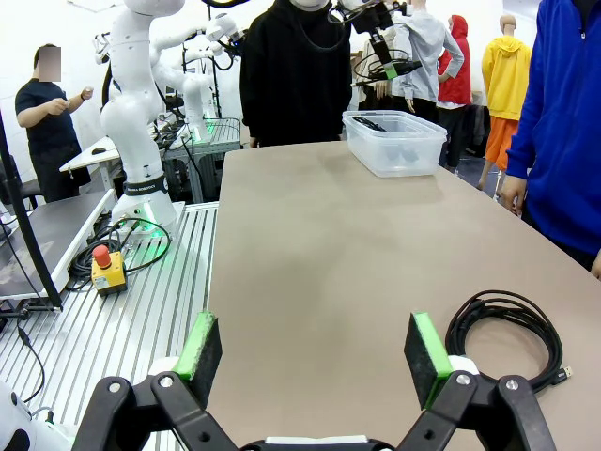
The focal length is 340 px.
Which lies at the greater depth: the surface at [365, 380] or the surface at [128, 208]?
The surface at [128, 208].

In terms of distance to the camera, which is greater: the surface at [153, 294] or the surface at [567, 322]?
The surface at [153, 294].

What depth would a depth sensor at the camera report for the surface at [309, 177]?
Roughly 82.7 centimeters.

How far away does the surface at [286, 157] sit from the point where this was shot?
Roughly 99.8 centimeters.

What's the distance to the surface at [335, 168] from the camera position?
Roughly 88.3 centimeters.

